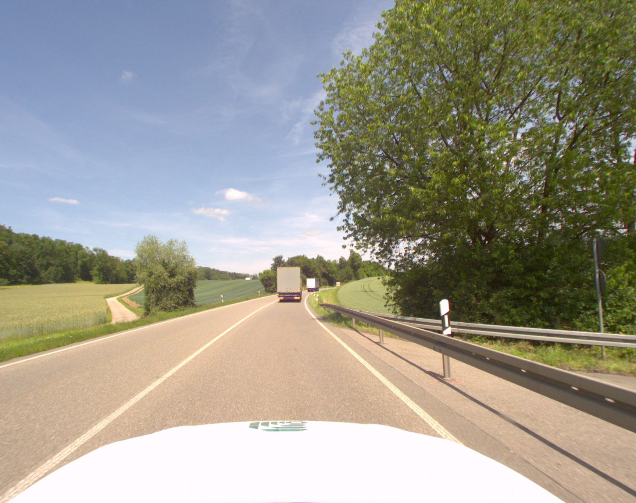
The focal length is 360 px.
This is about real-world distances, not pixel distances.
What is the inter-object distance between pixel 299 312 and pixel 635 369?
16597 mm

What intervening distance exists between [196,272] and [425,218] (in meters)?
31.2

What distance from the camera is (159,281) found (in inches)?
1382

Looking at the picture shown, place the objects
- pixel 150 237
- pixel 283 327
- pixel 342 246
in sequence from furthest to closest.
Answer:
1. pixel 150 237
2. pixel 342 246
3. pixel 283 327

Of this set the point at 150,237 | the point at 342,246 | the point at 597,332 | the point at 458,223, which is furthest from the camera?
the point at 150,237

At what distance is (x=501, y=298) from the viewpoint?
1216 cm

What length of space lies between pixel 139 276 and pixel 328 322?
88.6 ft

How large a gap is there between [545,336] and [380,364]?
5389 mm

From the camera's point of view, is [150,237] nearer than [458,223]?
No

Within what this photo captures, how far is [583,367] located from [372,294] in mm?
69280

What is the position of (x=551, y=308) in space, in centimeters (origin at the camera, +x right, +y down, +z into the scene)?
(687, 175, 1156)

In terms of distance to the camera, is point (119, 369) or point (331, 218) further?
point (331, 218)

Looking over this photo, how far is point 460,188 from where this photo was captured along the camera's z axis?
10.9 metres

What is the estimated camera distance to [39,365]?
6715 mm

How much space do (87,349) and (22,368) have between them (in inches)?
88.9

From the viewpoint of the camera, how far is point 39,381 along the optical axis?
540 cm

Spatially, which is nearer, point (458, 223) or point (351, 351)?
point (351, 351)

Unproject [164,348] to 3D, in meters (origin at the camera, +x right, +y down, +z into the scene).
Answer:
(-4.09, 2.52, 8.81)

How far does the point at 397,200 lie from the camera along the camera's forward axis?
41.9ft

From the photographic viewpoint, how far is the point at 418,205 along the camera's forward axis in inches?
515

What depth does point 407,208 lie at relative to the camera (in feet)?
41.3

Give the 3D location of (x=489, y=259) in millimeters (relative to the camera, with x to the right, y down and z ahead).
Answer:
(5963, 330, 13550)

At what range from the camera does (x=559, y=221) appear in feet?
39.0
